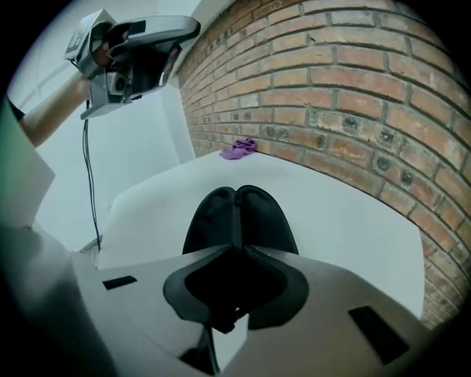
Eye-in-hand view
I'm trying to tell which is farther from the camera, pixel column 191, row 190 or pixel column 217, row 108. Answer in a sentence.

Pixel column 217, row 108 is deeper.

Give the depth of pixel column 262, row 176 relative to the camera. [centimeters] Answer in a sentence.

Its depth is about 32.0 centimeters.

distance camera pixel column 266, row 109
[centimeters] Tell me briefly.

About 33.8 centimeters.

